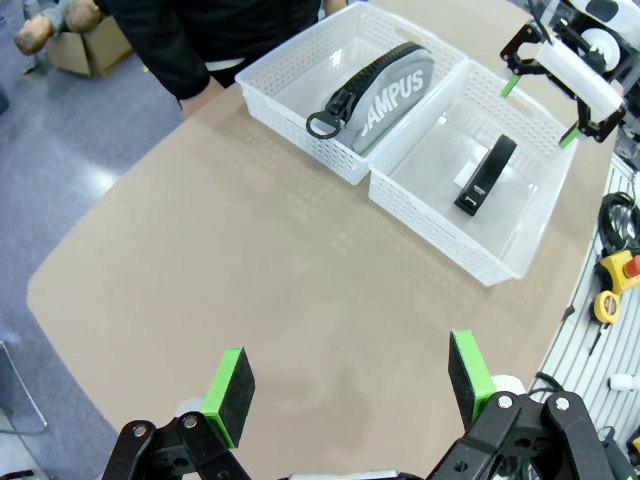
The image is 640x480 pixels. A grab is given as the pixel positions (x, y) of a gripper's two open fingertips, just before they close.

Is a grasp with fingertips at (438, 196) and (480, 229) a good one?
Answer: No

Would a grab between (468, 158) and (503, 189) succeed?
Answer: Yes

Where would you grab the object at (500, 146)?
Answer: [[470, 163], [500, 185]]

